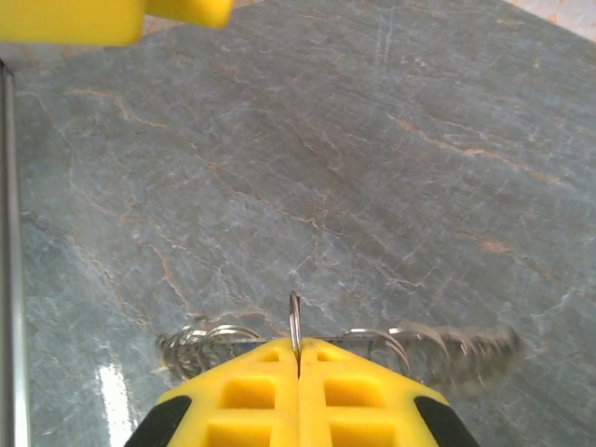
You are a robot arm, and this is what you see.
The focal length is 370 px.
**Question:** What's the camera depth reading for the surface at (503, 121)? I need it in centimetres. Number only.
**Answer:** 38.9

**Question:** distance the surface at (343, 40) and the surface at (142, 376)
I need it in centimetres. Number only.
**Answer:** 47.7

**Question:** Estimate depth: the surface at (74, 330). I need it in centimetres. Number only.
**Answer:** 27.6

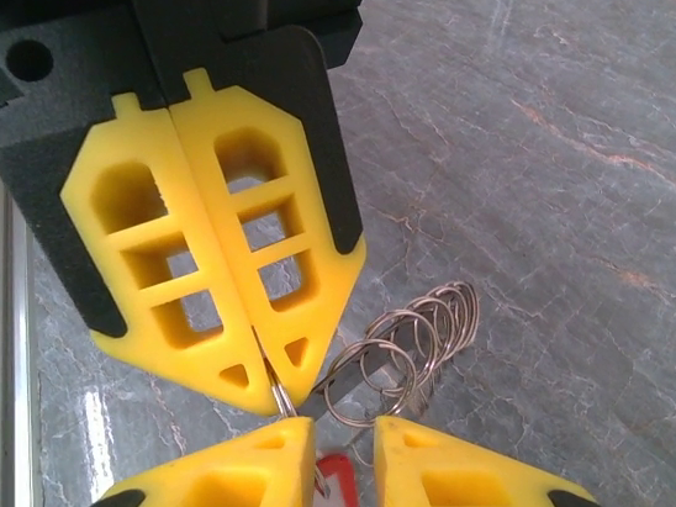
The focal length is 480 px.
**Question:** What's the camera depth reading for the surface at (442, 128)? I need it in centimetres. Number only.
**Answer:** 39.0

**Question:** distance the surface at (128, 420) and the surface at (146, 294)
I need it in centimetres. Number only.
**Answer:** 20.4

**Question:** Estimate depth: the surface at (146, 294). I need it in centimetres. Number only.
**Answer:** 8.5

